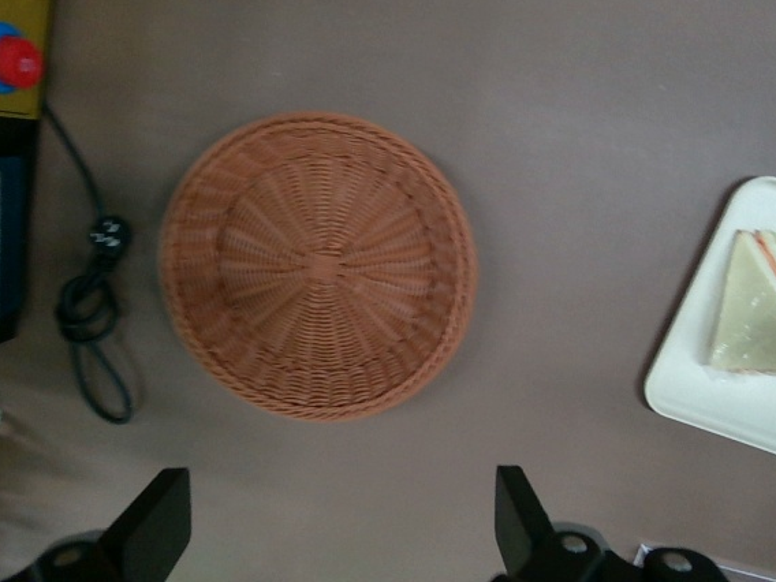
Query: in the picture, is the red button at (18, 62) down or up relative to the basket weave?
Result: Up.
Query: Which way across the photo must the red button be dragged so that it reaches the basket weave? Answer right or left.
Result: Right.
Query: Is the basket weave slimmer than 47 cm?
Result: Yes.
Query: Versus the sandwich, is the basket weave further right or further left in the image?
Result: Left.
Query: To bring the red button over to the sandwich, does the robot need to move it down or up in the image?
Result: Down.
